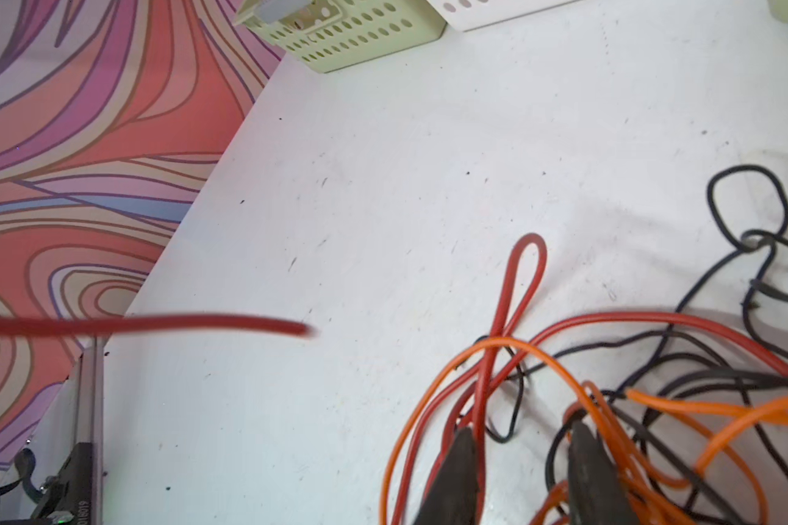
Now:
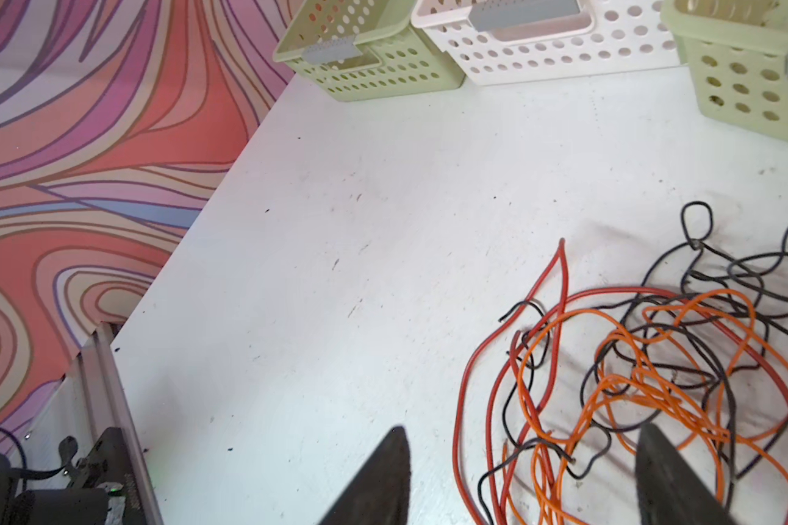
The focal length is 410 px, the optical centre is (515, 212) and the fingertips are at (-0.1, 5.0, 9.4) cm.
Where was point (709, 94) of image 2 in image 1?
out of view
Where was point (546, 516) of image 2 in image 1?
out of view
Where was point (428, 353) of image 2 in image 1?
[372, 390]
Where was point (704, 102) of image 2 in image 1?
out of view
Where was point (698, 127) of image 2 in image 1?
[769, 41]
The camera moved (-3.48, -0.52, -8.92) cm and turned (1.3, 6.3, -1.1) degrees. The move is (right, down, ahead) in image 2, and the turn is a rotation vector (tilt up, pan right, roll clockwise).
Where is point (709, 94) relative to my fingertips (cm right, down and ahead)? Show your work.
Match in image 1: out of view, so can't triangulate
Depth by eye: about 23.1 cm
Right of the camera: about 10.9 cm
Down from the camera: about -6.3 cm
From the fingertips = (right, down, depth) - fingertips = (10.9, -6.3, 23.1) - (-0.1, 5.0, 9.4) = (11.0, -11.3, 13.7) cm
Between the fingers? no
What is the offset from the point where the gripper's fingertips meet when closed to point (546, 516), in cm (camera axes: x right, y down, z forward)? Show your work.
Match in image 1: out of view, so can't triangulate
Depth by eye: about 19.9 cm
Right of the camera: about 1.5 cm
Down from the camera: about 13.8 cm
From the fingertips = (right, down, depth) - fingertips = (1.5, 13.8, 19.9) - (-0.1, 5.0, 9.4) = (1.6, 8.8, 10.5) cm
Between the fingers? no
